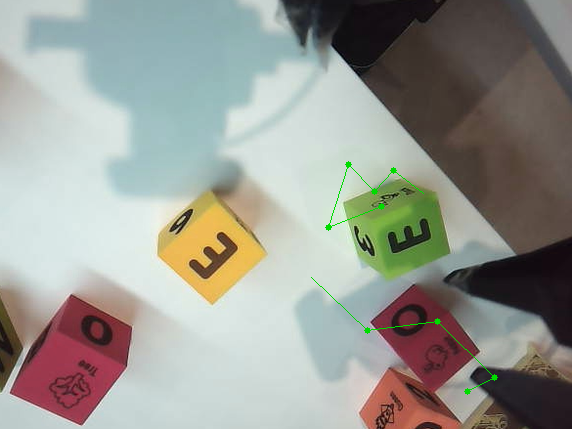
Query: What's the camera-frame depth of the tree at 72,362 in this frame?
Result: 10.8 in
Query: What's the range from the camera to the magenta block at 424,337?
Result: 13.5 in
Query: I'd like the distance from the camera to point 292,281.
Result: 14.1 in
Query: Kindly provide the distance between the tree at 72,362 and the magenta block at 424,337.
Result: 9.7 in
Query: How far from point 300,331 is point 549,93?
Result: 49.3 in
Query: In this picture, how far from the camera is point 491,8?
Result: 46.1 in
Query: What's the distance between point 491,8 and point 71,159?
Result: 47.9 in
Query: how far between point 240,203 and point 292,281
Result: 3.1 in
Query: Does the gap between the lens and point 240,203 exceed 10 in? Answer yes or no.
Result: yes
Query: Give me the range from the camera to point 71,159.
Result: 11.4 in
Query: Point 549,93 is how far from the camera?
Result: 50.6 in
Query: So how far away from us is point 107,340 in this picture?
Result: 11.6 in
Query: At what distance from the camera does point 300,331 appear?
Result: 14.6 in
